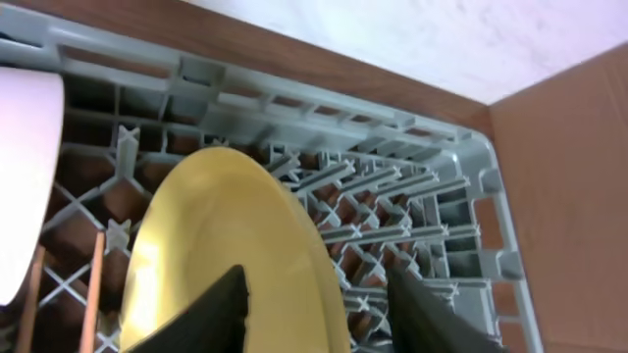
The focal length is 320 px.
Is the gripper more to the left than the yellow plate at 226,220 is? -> No.
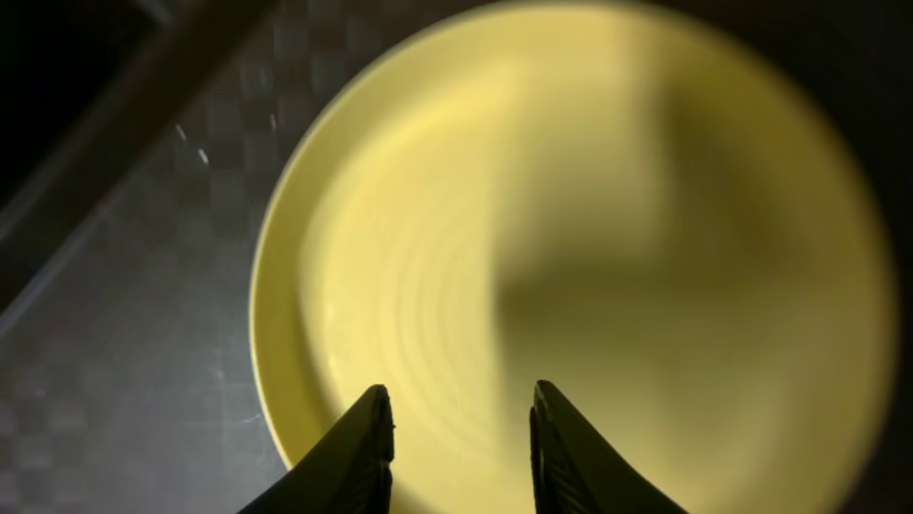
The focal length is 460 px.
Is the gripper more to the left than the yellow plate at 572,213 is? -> Yes.
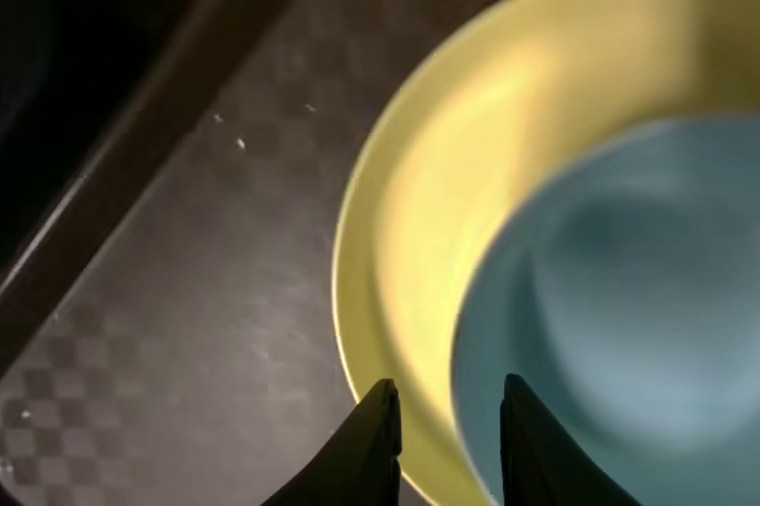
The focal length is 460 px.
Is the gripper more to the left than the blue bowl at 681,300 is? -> Yes.
